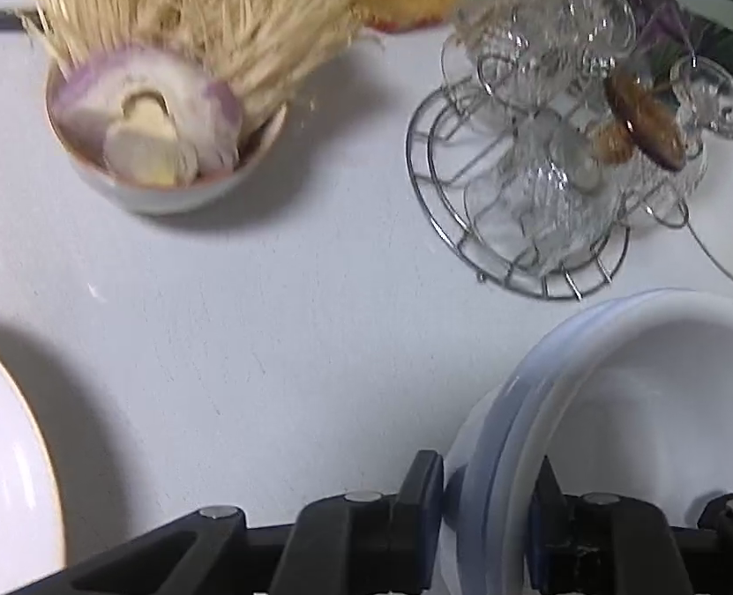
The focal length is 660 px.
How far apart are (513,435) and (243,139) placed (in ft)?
0.688

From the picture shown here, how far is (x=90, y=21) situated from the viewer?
254 millimetres

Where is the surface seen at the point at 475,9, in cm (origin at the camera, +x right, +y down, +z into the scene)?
(7.5, -21.5, 45.3)

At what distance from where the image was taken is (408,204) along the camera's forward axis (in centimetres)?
38.4

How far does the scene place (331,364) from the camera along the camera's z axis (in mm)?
328

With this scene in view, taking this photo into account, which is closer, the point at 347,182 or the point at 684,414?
the point at 684,414

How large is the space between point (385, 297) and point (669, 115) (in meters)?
0.177

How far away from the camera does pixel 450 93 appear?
42.7 centimetres

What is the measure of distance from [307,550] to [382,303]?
0.873 feet

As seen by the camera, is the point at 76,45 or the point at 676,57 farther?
the point at 676,57

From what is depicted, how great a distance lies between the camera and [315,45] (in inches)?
11.52

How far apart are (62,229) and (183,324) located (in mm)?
81

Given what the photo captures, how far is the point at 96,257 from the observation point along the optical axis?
30.8 cm

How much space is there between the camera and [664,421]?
0.602 feet

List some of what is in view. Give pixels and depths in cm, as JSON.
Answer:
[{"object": "stacked white bowls", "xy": [670, 413], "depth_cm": 18.1}, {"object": "bench", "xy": [273, 325], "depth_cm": 32.6}]

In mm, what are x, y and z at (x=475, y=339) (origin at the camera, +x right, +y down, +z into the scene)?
(60, 23, 362)

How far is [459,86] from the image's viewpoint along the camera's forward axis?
0.435m

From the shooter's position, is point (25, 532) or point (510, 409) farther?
point (25, 532)
